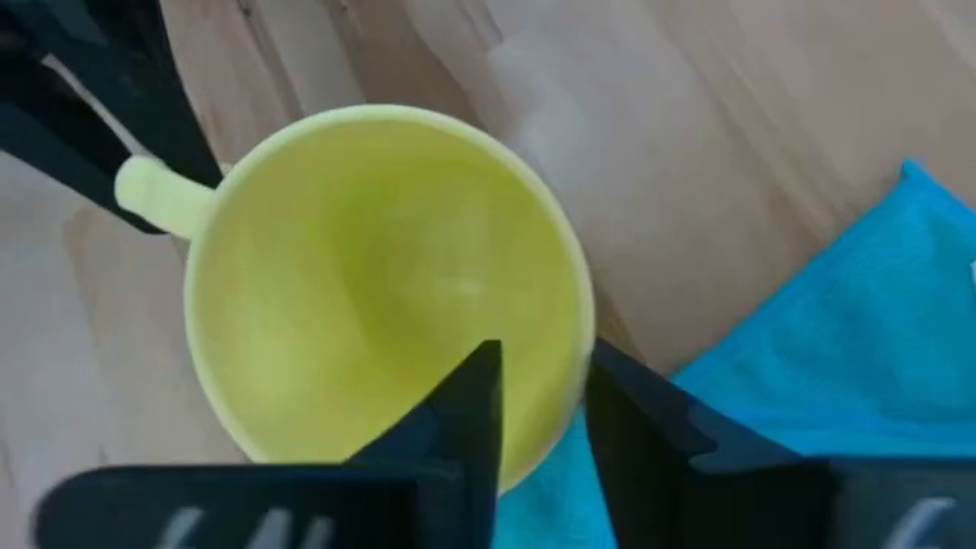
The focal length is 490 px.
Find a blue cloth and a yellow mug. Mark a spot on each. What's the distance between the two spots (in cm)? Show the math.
Blue cloth: pixel (842, 372), depth ≈ 14.9 cm
Yellow mug: pixel (388, 252), depth ≈ 14.3 cm
Difference in the image plane ≈ 14.2 cm
Depth difference = 14.9 - 14.3 = 0.6 cm
Total distance = sqrt(difference in the image plane^2 + depth difference^2) = sqrt(14.2^2 + 0.6^2) = 14.2 cm
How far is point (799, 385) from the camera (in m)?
0.15
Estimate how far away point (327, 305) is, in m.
0.14
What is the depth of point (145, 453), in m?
0.27
